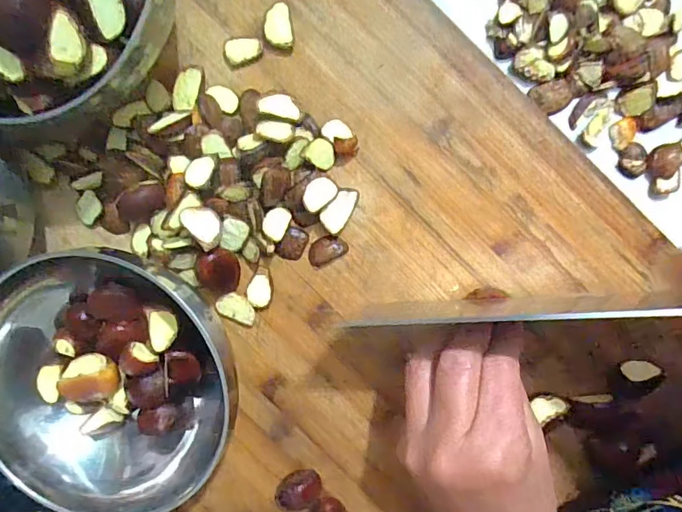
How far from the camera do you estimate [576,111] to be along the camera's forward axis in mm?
288

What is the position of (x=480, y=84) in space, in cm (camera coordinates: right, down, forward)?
(8.0, -9.9, 27.5)

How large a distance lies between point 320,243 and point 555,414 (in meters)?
0.169

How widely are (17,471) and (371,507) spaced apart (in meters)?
0.215

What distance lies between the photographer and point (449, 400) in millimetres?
227

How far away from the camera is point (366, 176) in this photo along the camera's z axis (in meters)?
0.287

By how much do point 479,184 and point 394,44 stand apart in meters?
0.094

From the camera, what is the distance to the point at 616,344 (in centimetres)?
29.0

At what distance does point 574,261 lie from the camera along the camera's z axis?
0.927 ft

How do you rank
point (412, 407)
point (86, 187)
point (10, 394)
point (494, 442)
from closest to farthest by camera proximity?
point (494, 442) → point (412, 407) → point (10, 394) → point (86, 187)

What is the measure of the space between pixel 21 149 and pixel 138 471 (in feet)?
0.656

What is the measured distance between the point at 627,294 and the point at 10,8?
341 mm

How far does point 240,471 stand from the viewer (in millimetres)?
333

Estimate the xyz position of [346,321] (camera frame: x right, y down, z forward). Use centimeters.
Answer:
(0.4, 4.1, 30.1)

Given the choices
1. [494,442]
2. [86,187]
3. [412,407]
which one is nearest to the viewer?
[494,442]

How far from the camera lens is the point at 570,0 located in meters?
0.264

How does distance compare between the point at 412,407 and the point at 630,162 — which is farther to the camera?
the point at 630,162

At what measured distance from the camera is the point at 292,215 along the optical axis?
29.1 cm

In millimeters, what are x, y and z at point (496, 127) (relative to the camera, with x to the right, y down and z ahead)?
(90, -74, 277)

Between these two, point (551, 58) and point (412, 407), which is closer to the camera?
point (412, 407)

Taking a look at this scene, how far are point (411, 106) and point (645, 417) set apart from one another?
22.7cm

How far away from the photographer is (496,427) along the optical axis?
214 mm
